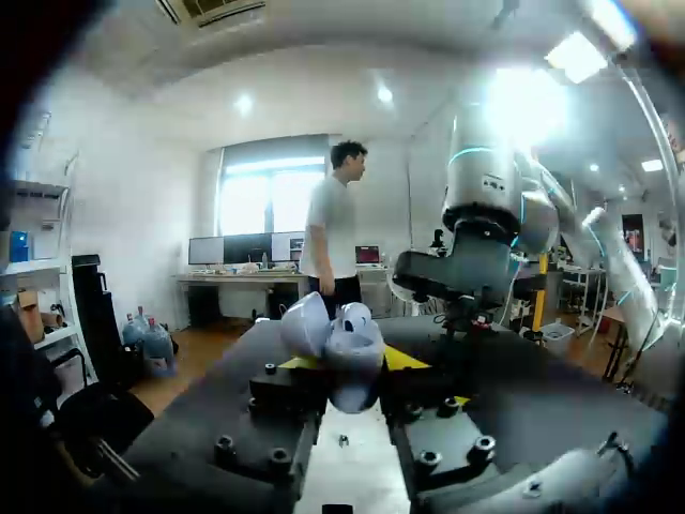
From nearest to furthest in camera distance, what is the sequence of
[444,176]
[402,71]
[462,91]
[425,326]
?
[425,326] < [402,71] < [462,91] < [444,176]

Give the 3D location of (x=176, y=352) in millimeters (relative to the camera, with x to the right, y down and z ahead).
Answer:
(-1730, 889, 1570)

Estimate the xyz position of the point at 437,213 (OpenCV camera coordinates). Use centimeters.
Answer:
(112.7, -64.6, 281.0)

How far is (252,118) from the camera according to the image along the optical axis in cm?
205.8

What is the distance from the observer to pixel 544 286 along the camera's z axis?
2.453 ft

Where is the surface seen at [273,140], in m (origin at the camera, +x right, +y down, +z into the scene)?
(-1.100, -1.687, 2.673)

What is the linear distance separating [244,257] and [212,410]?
7.772ft

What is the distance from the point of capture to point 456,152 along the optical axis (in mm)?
225

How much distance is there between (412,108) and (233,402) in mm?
2830

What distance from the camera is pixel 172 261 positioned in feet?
6.98

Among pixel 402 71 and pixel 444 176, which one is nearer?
pixel 402 71

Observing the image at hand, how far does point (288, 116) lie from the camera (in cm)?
215.9

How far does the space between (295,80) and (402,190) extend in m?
1.88

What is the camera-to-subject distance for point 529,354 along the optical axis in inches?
12.57

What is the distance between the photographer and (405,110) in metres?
2.15

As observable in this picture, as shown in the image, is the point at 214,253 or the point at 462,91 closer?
the point at 462,91

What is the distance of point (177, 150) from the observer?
197.0 centimetres

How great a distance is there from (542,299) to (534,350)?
0.64 metres

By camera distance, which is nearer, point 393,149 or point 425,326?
point 425,326

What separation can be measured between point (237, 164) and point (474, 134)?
10.810 feet

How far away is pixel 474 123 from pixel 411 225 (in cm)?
269.5

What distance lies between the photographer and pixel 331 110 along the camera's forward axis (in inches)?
84.78

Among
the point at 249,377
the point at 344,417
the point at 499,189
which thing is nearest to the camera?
the point at 499,189
